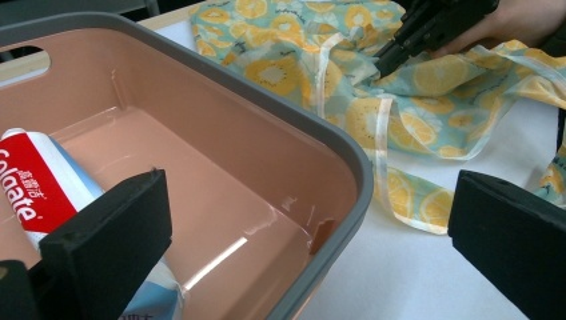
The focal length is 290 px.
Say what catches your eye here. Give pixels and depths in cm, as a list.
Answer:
- bag [280, 66]: 27.7 cm
- tray wall [321, 134]: 15.8 cm
- toothpaste [34, 180]: 17.0 cm

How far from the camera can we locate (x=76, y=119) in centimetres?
25.9

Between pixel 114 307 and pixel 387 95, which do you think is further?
pixel 387 95

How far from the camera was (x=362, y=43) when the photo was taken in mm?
398

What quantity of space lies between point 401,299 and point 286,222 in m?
0.089

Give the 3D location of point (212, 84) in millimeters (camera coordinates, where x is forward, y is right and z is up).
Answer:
(195, -47, 51)

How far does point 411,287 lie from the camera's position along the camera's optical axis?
0.186 meters

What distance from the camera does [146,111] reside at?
0.278 meters

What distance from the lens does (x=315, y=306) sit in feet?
0.577

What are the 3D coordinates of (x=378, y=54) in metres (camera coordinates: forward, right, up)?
(0.351, 0.116, 0.129)

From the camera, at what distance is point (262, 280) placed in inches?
7.21

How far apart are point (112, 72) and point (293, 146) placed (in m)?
0.192

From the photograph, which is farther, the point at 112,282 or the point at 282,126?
the point at 282,126

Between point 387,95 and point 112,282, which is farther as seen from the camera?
point 387,95

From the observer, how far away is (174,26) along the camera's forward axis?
1.401ft

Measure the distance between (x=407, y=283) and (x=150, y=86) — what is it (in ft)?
0.822

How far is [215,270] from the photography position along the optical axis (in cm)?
18.6

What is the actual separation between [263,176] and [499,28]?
0.282 meters
